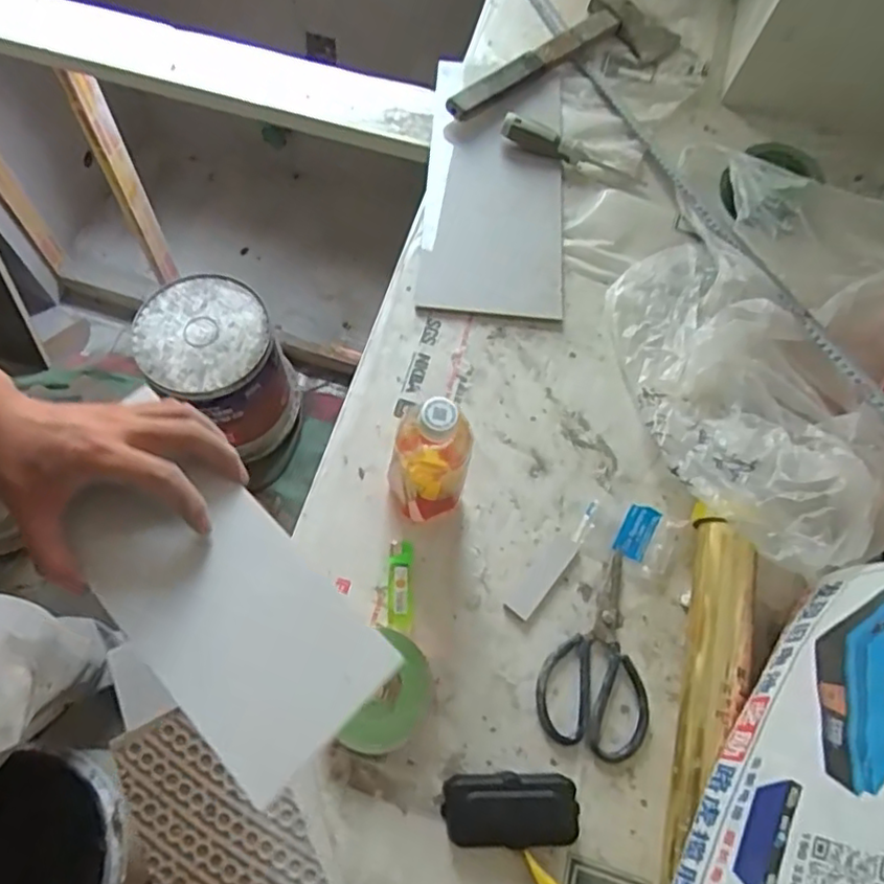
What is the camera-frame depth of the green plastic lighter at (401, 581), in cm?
63.7
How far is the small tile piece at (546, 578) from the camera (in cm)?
65.0
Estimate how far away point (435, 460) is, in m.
0.568
